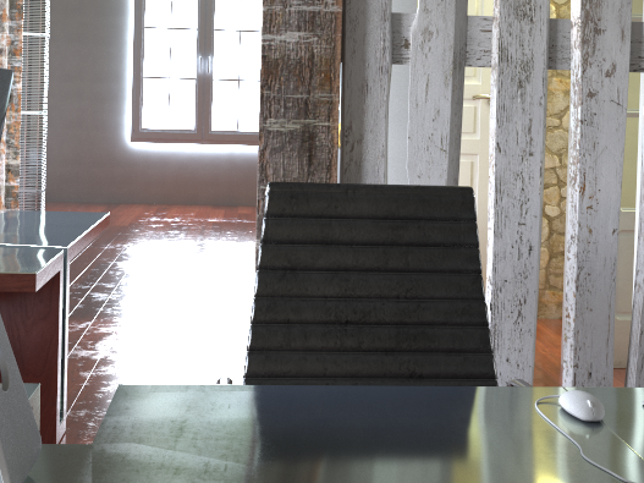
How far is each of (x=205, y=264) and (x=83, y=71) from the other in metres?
4.90

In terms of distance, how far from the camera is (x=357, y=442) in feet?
4.84

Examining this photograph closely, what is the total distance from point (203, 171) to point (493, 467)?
10913mm

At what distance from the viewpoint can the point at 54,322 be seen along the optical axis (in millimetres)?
3673

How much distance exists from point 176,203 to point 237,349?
709cm

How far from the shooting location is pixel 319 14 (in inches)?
93.6

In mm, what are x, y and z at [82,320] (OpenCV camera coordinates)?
(-1258, 411, 5789)

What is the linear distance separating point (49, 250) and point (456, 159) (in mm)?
1729

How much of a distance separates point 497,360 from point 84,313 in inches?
151

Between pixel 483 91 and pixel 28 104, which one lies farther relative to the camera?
pixel 483 91

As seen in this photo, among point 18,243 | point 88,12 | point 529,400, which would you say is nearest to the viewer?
point 529,400

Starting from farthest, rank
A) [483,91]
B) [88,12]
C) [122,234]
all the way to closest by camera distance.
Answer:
[88,12] → [122,234] → [483,91]

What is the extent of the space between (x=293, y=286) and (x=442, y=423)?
0.63m

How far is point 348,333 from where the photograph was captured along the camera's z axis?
212 centimetres

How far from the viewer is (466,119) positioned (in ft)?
19.6

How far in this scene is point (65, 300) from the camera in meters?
3.80

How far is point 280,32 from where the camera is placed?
238 centimetres

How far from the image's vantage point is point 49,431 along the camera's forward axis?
3.72 m

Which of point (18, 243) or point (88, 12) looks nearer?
point (18, 243)

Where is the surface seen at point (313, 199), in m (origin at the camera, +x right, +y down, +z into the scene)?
(-0.02, -0.08, 2.13)

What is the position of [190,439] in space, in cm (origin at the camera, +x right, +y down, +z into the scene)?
(-17, 26, 147)

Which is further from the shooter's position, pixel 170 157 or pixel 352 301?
pixel 170 157

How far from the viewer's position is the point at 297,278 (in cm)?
213
